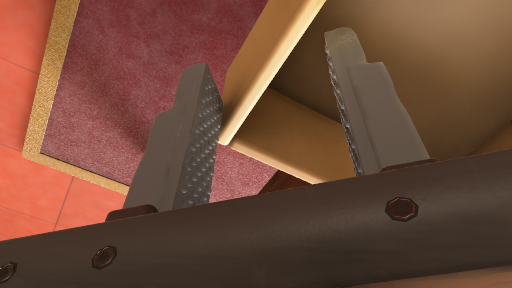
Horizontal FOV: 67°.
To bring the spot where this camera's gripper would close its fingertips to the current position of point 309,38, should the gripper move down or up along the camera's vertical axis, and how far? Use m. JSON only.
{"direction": "up", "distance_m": 0.019}

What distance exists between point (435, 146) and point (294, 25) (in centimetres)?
13.3

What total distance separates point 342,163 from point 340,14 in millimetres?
66

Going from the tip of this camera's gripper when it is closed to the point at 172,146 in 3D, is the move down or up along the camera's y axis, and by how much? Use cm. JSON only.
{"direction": "down", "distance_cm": 2.9}

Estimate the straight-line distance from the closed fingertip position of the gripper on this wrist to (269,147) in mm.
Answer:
31

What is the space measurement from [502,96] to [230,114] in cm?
14.1

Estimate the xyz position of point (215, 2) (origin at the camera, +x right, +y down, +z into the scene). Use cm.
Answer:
(-9.8, -34.1, 93.4)

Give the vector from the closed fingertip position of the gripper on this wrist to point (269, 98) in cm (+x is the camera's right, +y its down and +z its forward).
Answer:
(0.1, 0.7, 3.6)

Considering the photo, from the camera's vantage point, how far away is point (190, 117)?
12.0cm

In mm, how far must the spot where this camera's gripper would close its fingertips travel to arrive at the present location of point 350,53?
37

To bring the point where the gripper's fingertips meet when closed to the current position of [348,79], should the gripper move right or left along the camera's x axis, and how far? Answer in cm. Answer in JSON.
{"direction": "right", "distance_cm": 2.1}

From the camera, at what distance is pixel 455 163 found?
0.204 feet

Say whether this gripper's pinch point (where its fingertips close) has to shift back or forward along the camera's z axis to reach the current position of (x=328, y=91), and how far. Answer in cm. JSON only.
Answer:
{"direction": "forward", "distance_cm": 4.3}

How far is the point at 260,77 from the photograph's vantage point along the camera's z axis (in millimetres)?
132

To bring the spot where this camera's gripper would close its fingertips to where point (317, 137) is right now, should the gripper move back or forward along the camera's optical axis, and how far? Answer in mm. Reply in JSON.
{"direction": "forward", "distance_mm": 34}

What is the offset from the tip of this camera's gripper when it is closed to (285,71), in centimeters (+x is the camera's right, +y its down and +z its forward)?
(0.9, -0.6, 3.7)

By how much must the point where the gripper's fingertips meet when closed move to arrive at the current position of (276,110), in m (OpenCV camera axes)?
(0.004, 0.013, 0.031)

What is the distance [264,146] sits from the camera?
15.7 centimetres

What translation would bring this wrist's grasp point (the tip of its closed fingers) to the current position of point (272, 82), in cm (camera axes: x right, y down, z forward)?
(0.3, -0.2, 4.1)

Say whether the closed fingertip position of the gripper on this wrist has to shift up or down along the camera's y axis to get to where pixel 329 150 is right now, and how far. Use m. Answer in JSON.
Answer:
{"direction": "down", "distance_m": 0.032}
